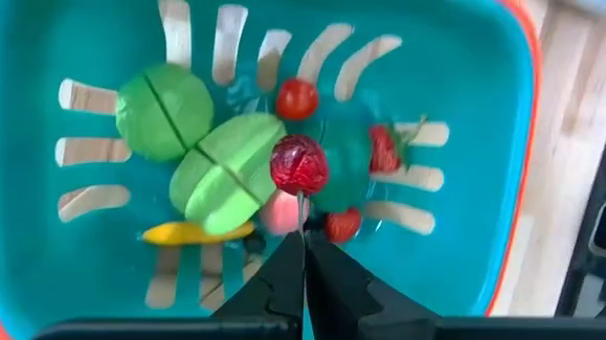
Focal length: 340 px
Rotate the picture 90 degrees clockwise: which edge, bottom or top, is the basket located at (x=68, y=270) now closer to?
top
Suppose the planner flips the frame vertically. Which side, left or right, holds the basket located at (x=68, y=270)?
left
